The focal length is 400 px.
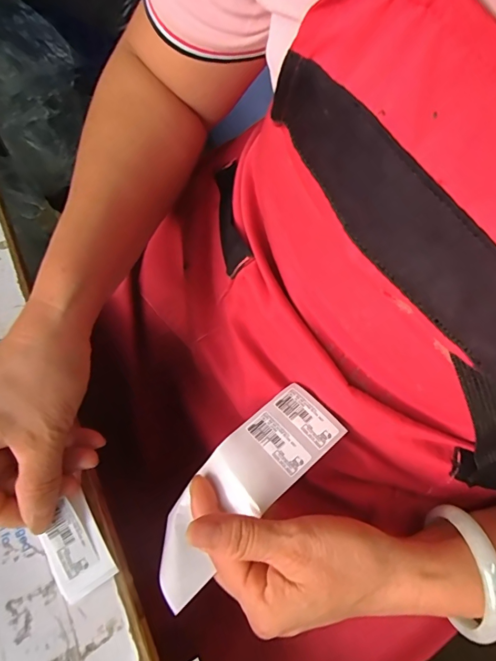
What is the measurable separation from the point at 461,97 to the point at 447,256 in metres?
0.06

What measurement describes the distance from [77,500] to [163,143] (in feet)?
0.81

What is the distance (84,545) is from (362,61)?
286 mm

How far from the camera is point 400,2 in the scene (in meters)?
0.14

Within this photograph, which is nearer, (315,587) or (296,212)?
(315,587)

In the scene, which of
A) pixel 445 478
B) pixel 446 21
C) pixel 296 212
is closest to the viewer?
pixel 446 21

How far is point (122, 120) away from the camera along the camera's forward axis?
0.908ft

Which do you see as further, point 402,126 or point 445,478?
point 445,478

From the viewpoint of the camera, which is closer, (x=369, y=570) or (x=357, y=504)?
(x=369, y=570)

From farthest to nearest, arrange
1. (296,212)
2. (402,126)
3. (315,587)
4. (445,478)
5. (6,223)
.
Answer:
(6,223), (445,478), (296,212), (315,587), (402,126)

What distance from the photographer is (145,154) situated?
0.922 feet

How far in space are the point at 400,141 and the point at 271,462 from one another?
192 mm

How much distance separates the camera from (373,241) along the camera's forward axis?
18.8cm

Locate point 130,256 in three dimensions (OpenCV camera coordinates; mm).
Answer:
(-83, -52, 286)

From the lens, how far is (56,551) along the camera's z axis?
0.24 m

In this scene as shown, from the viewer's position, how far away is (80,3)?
0.72 m

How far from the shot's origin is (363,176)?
0.582 ft

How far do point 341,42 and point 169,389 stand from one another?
0.31 metres

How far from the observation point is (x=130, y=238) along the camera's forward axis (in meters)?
0.28

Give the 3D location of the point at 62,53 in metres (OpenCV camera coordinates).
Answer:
(-0.338, -0.503, 0.734)

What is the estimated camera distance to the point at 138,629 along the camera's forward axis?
24.0cm

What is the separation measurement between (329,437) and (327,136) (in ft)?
0.58

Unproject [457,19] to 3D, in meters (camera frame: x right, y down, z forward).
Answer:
(0.071, -0.106, 0.137)
